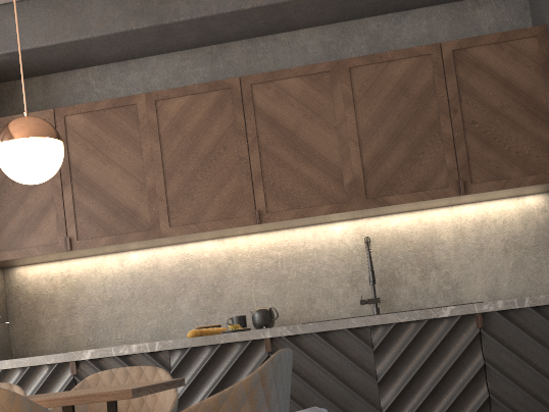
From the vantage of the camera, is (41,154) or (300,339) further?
(300,339)

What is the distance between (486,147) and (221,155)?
4.80 feet

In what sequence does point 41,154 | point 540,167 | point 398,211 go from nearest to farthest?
point 41,154, point 540,167, point 398,211

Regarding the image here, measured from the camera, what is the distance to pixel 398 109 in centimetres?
516

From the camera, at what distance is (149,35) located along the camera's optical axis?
17.6ft

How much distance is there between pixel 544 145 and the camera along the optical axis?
5052 millimetres

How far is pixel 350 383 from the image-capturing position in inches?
187

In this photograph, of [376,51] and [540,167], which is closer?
[540,167]

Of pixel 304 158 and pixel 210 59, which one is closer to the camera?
pixel 304 158

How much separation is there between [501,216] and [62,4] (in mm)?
2838

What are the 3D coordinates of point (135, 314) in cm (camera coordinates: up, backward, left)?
(-67, -550, 86)

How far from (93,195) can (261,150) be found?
103cm

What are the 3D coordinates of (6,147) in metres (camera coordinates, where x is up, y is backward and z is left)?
(0.20, -3.05, 0.92)

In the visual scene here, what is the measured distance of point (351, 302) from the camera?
17.6 feet

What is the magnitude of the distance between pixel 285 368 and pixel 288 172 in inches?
96.3

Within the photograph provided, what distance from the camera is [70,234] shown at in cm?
526

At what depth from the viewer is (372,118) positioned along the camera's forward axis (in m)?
5.17

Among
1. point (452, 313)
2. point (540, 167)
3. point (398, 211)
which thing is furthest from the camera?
point (398, 211)

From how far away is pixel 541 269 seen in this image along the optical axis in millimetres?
5293

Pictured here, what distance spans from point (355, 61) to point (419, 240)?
1.10m

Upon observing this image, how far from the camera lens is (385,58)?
5210mm

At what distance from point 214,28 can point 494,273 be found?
2173 millimetres

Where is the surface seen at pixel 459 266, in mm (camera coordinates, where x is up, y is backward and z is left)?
(-359, -5342, -1074)
